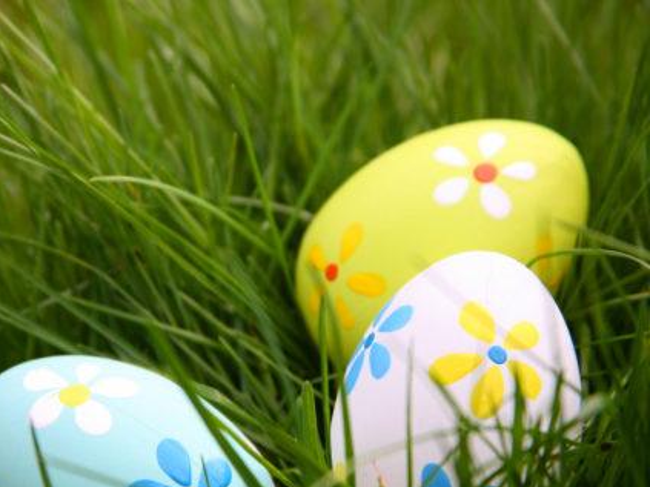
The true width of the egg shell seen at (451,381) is five centimetres.
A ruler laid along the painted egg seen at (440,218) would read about six centimetres.
